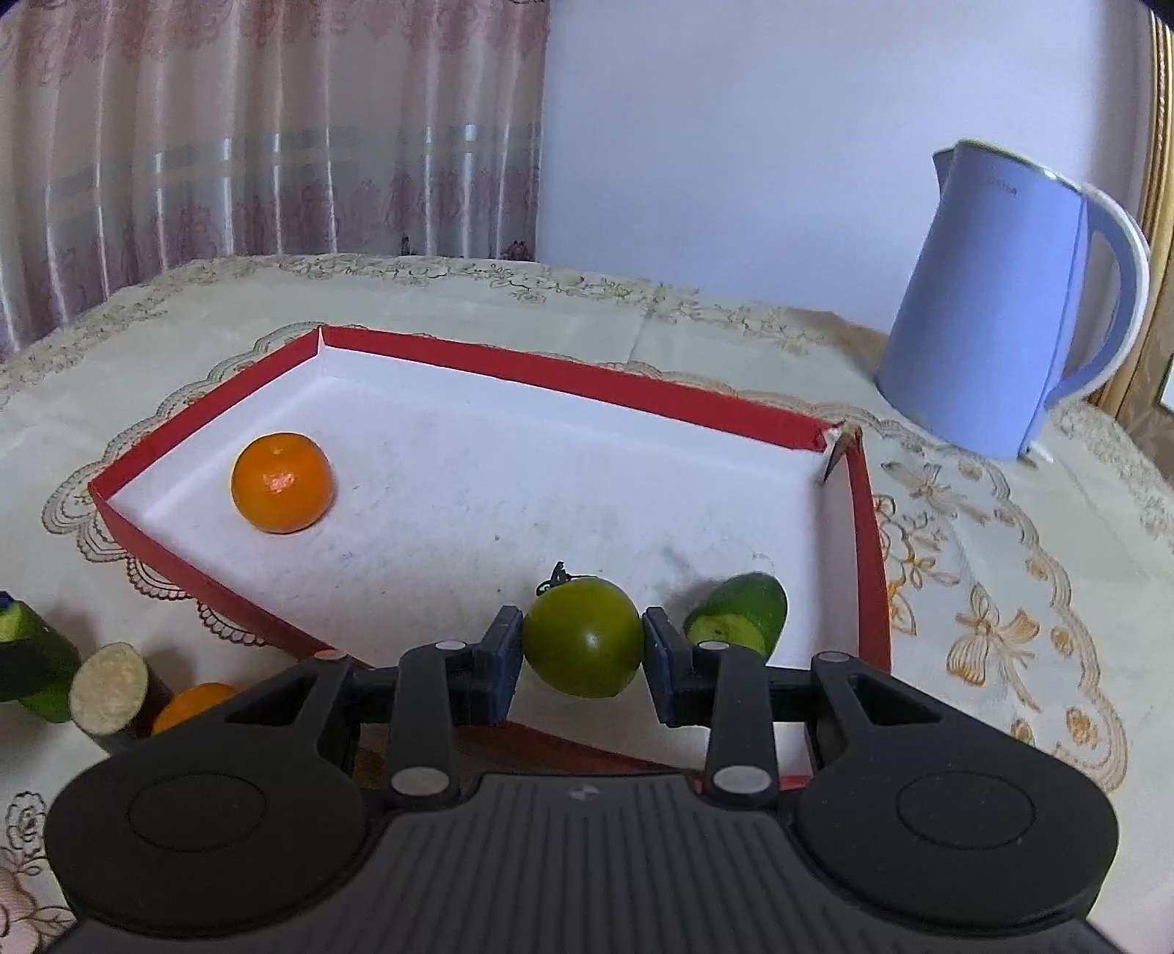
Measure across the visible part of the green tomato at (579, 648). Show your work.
Real size ≈ 3.0 cm
Opposite edges: (561, 692), (607, 580)
Apparent size = √((607 − 561)² + (692 − 580)²) = 121 px
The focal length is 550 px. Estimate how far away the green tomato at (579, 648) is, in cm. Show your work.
Depth = focal length × real size / apparent size = 550 × 3.0 / 121 = 13.6 cm
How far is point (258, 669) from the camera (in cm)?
16.1
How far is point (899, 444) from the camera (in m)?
0.334
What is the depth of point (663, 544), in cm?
23.1
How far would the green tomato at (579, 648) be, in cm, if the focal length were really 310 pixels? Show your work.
Depth = focal length × real size / apparent size = 310 × 3.0 / 121 = 7.7 cm
